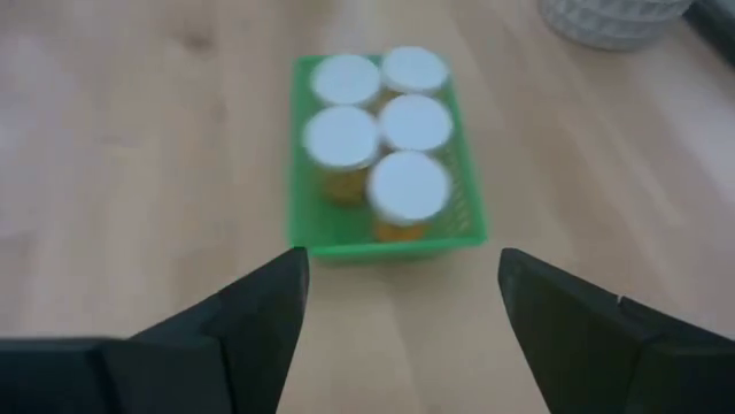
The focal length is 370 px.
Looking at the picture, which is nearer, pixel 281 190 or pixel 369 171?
pixel 369 171

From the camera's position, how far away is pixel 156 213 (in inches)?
10.88

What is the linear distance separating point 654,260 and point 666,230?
30 mm

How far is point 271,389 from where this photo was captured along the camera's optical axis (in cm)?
8.1

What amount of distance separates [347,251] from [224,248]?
105mm

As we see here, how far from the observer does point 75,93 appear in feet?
1.07

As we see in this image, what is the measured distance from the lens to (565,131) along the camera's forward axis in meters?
0.32

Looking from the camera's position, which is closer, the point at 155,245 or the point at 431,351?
the point at 431,351

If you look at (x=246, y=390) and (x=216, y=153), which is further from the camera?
(x=216, y=153)

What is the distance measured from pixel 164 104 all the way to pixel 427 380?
1.002 feet

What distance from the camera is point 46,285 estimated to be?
0.823 feet

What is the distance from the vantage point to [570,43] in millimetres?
370

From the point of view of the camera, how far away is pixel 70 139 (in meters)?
0.30

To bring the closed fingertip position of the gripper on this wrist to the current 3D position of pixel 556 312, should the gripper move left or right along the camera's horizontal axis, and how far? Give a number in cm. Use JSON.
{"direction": "right", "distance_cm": 2.9}

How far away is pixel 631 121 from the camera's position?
32.7 cm

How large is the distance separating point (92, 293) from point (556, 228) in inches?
13.08

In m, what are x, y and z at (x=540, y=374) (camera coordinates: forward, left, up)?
(0.084, -0.040, -0.038)

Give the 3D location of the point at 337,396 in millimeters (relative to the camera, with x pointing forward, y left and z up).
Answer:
(226, 18, -116)

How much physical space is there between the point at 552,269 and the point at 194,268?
0.784ft

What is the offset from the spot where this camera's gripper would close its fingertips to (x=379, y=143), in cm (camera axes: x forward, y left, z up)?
(12.3, 0.2, 5.8)

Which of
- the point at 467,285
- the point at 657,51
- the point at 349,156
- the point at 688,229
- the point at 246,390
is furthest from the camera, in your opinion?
the point at 657,51

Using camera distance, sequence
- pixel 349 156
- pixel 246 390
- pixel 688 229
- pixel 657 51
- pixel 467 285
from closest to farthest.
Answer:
pixel 246 390, pixel 349 156, pixel 467 285, pixel 688 229, pixel 657 51

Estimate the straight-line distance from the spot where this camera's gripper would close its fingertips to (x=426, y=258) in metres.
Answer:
0.16

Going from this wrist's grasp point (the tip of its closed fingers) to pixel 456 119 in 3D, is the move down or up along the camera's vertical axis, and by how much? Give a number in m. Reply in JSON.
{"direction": "up", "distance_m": 0.077}

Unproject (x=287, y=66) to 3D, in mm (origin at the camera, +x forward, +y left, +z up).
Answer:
(347, 73, 130)

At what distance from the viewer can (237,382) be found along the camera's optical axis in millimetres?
65

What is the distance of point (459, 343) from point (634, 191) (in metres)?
0.19
